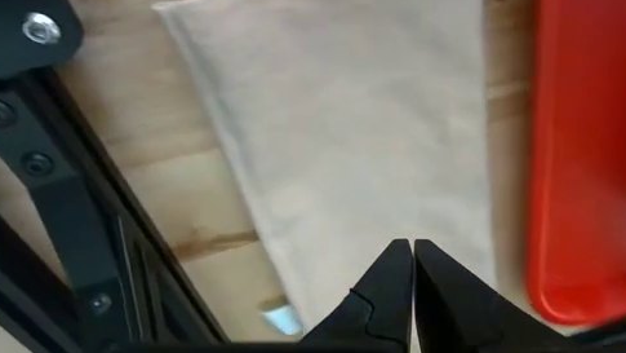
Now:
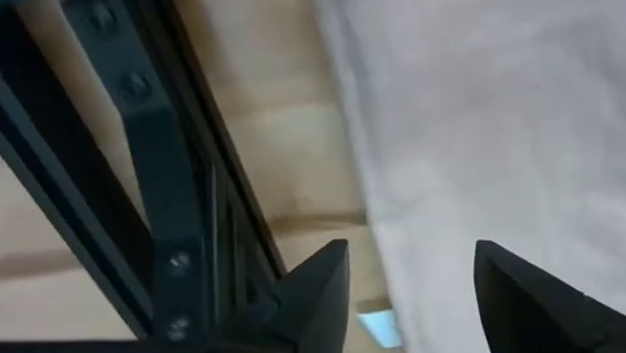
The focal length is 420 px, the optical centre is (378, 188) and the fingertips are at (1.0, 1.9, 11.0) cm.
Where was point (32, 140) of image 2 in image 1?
out of view
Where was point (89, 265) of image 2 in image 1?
[6, 323]
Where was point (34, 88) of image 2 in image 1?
out of view
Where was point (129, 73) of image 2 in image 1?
[31, 153]
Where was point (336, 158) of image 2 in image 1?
[225, 193]
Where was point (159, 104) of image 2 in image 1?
[64, 174]
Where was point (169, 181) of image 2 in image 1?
[83, 237]
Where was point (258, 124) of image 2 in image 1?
[153, 173]
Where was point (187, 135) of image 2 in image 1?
[92, 195]
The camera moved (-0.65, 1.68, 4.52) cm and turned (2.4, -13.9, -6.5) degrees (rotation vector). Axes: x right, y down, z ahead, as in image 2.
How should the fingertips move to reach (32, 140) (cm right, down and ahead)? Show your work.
Same point in image 1: out of view, so can't triangulate
Depth: about 14.0 cm
Right of the camera: about -11.7 cm
Down from the camera: about -1.6 cm
From the fingertips = (right, down, depth) - fingertips = (-11.7, -1.6, 14.0) - (1.0, 1.9, 11.0) = (-12.7, -3.5, 3.0) cm
Between the fingers? no
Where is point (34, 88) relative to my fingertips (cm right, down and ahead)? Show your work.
Same point in image 1: out of view, so can't triangulate
Depth: about 13.9 cm
Right of the camera: about -11.6 cm
Down from the camera: about -3.4 cm
From the fingertips = (right, down, depth) - fingertips = (-11.6, -3.4, 13.9) - (1.0, 1.9, 11.0) = (-12.6, -5.3, 2.9) cm
Between the fingers? no
